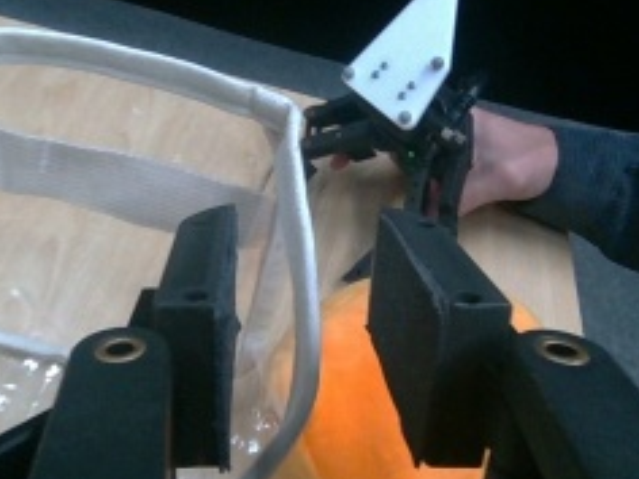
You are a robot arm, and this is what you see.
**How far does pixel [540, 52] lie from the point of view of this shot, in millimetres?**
1200 mm

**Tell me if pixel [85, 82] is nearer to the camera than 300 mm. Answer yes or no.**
No

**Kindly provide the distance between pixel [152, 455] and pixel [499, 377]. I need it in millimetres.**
46 mm

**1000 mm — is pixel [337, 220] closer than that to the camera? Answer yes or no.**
Yes

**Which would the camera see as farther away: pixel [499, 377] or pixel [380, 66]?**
Pixel [380, 66]

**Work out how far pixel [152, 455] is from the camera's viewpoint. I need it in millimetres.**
53 mm

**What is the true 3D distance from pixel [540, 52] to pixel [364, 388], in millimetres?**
1137 mm

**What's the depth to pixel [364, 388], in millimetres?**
227 mm

